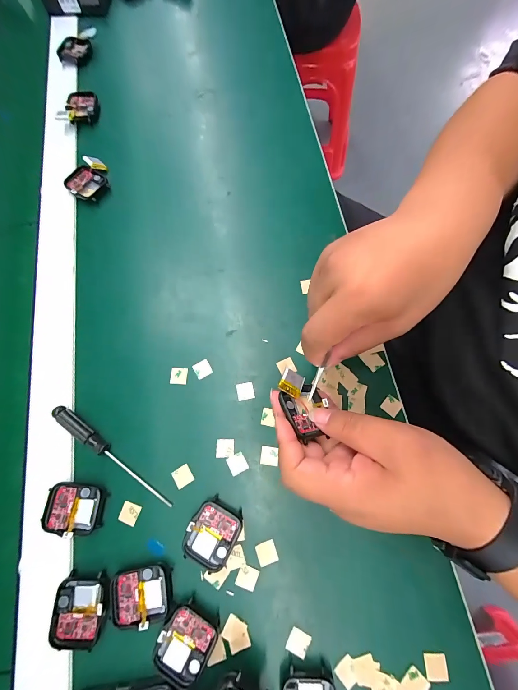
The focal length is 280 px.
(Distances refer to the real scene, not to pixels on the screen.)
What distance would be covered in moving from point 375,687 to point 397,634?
0.035 meters

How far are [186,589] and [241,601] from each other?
1.71 inches

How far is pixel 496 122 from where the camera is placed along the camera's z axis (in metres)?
0.232

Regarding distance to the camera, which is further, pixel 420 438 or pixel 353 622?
pixel 353 622

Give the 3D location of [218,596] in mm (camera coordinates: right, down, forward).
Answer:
(-31, 196, 222)

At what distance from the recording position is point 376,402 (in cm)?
26.1

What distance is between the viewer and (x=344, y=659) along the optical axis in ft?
0.685

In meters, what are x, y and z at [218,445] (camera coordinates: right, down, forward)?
(-0.036, 0.089, 0.253)

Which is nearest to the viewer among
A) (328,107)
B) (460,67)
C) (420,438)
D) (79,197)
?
(420,438)

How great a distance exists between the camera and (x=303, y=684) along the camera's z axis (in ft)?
0.667

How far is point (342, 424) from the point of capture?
0.203m

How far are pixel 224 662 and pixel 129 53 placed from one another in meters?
0.718

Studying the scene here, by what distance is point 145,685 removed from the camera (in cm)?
20.3

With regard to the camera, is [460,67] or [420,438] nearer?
[420,438]

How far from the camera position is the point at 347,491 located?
0.175 m

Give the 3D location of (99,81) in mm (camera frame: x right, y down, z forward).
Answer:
(-222, -365, 394)

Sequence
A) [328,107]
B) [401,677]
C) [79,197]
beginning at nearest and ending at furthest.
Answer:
[401,677], [79,197], [328,107]

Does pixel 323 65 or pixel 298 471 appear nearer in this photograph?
pixel 298 471

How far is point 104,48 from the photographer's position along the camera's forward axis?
0.420 metres

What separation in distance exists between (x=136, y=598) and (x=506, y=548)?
0.255 meters

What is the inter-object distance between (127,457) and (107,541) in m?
0.064

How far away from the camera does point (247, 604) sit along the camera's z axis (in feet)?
0.720

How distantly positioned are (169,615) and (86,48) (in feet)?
2.179
